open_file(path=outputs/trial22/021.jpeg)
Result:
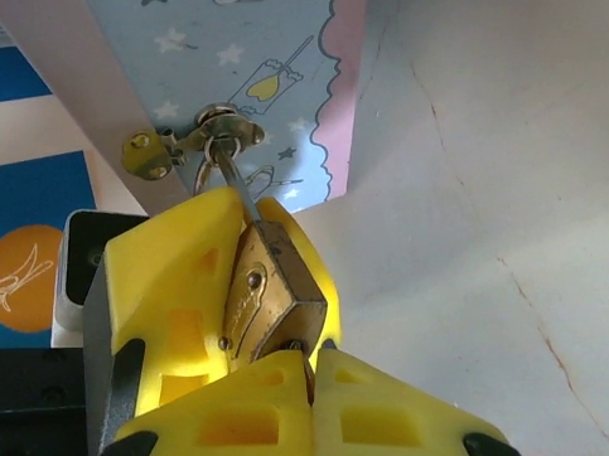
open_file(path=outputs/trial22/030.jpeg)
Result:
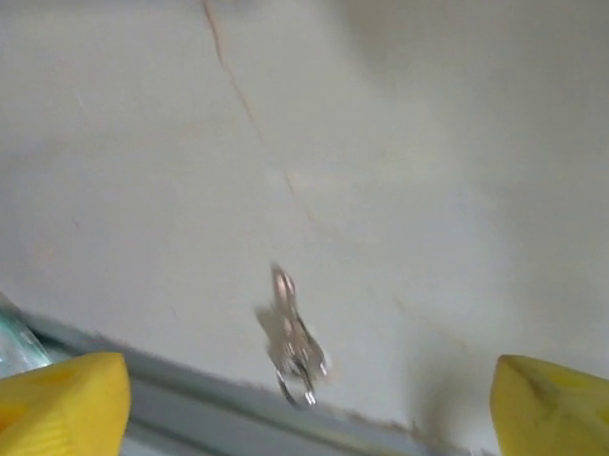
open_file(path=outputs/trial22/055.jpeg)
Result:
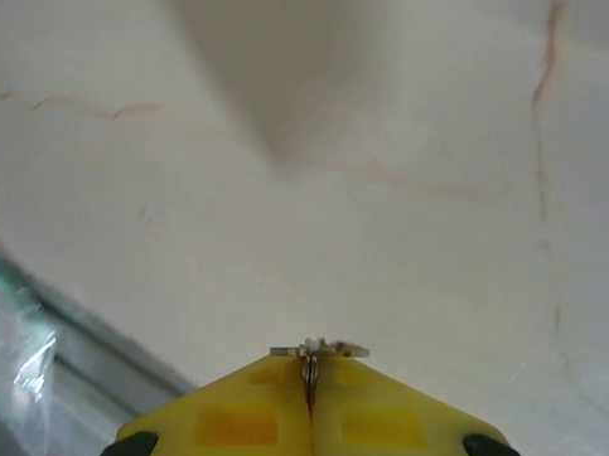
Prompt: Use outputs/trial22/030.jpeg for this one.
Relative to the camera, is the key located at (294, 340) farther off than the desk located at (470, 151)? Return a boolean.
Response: true

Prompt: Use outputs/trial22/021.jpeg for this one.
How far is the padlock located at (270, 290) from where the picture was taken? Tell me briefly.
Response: Around 97 millimeters.

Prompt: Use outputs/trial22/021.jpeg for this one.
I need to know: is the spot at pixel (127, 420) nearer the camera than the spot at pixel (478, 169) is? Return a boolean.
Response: true

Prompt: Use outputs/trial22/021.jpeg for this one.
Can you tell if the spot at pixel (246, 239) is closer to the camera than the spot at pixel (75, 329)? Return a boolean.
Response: true

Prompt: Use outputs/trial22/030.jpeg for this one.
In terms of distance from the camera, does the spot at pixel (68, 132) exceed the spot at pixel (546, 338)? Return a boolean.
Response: true

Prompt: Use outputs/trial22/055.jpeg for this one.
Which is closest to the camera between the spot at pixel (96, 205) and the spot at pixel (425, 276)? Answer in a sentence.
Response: The closer one is the spot at pixel (425, 276).

